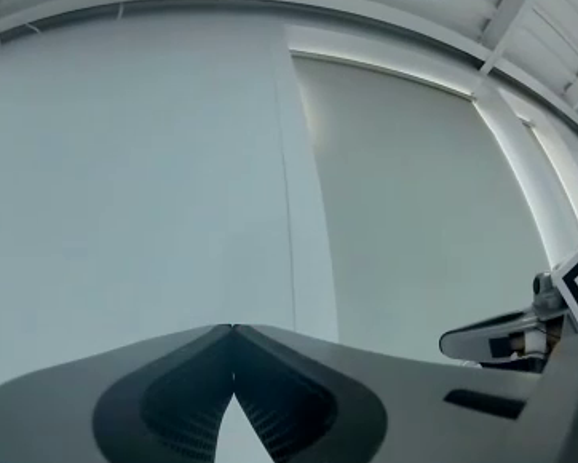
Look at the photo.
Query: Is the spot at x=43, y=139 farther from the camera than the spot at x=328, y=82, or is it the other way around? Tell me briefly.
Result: The spot at x=328, y=82 is more distant.
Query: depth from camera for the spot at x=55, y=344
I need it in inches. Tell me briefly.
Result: Looks like 13.3 inches.
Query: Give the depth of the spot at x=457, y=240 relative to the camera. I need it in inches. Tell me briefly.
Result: 33.1 inches or so.
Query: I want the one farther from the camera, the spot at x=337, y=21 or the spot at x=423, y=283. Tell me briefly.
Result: The spot at x=337, y=21 is further away.
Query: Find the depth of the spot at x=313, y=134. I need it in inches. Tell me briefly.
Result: Around 34.3 inches.
